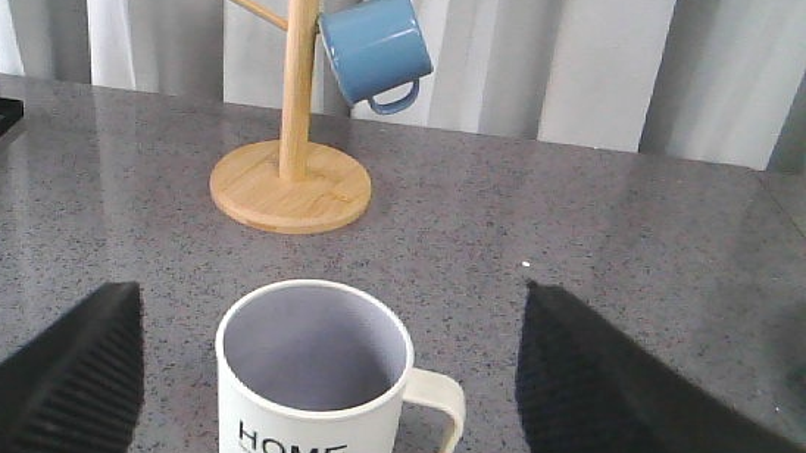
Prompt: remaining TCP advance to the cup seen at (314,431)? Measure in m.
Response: 0.123

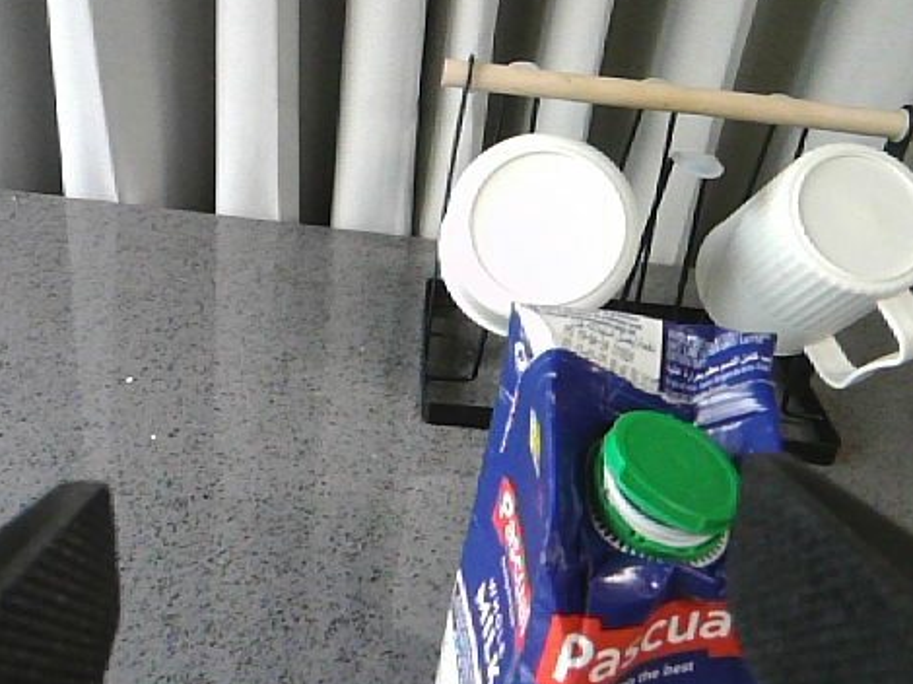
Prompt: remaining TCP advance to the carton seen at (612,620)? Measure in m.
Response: 0.057

